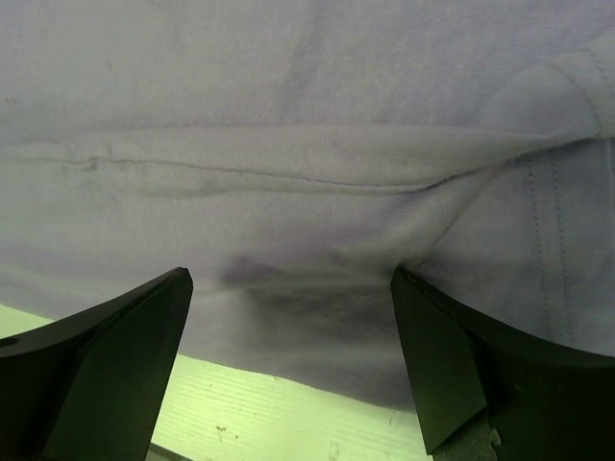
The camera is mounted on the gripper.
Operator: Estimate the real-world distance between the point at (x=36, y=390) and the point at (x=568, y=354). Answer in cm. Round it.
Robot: 10 cm
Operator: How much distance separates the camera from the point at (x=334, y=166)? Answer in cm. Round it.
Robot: 14 cm
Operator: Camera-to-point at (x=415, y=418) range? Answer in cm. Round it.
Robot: 17 cm
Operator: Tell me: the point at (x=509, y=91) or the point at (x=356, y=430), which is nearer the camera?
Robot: the point at (x=509, y=91)
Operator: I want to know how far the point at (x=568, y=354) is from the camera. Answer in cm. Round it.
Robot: 7 cm
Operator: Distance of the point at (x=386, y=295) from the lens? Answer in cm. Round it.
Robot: 16 cm
